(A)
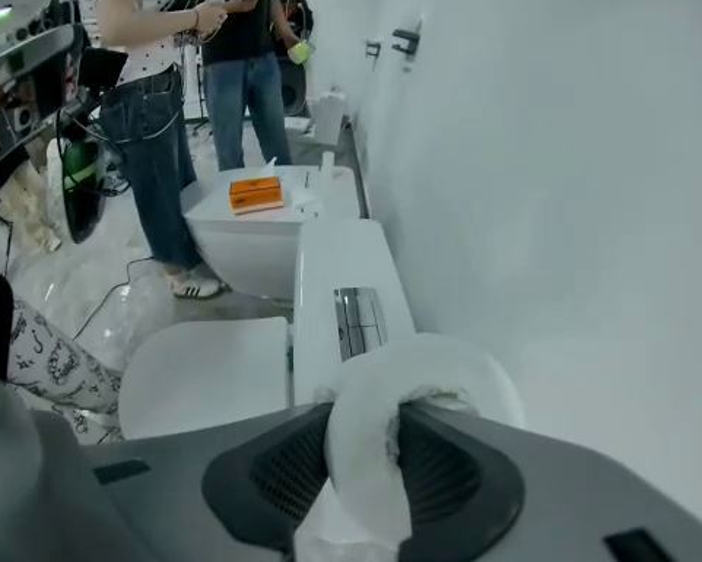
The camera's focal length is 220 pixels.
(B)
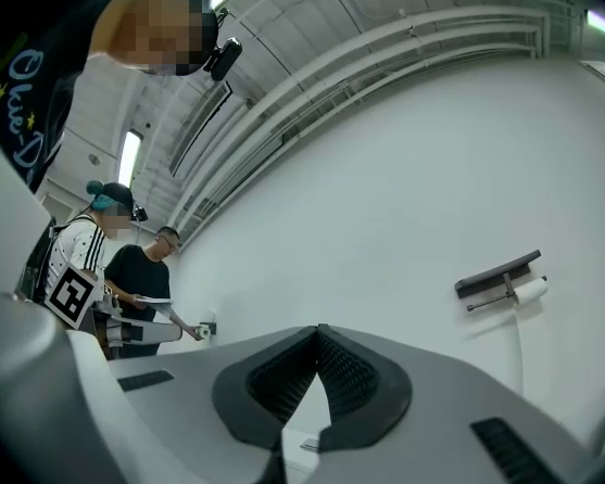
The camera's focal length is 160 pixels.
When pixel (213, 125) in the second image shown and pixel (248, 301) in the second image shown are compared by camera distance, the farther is pixel (213, 125) in the second image shown.
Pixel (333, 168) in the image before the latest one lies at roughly 84 cm from the camera.
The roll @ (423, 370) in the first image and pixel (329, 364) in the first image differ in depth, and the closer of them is the roll @ (423, 370) in the first image.
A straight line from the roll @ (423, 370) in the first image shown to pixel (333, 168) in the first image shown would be 90 cm long.
